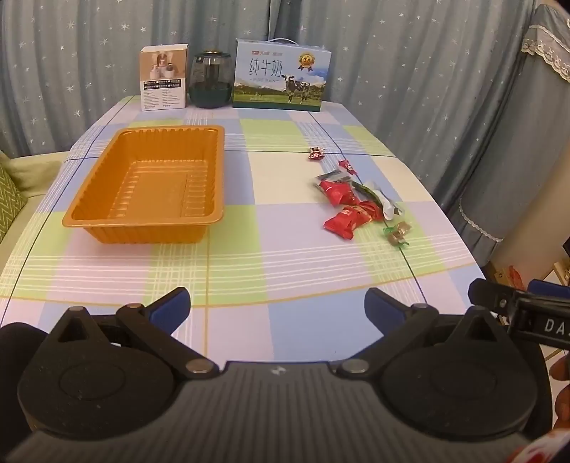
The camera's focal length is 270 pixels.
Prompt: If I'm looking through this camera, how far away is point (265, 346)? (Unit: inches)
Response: Roughly 10.4 in.

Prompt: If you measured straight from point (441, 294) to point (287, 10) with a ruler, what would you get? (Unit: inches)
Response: Roughly 37.9 in.

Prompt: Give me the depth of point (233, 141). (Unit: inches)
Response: Roughly 22.3 in.

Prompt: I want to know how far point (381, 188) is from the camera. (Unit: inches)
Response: Roughly 20.4 in.

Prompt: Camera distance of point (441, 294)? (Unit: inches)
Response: Roughly 13.3 in.

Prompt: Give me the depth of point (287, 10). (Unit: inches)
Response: Roughly 27.9 in.

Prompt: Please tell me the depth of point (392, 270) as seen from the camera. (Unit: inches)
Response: Roughly 14.2 in.

